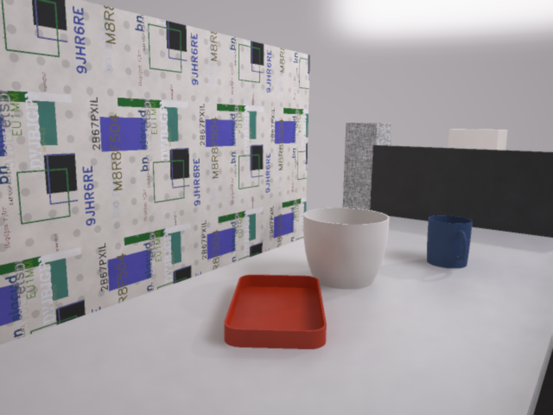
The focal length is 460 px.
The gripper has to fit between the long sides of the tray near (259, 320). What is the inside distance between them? 0.13 metres
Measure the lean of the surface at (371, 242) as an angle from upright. 4°
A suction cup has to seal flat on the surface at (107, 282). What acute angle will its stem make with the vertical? 90°
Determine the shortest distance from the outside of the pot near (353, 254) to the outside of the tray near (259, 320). 0.02 metres
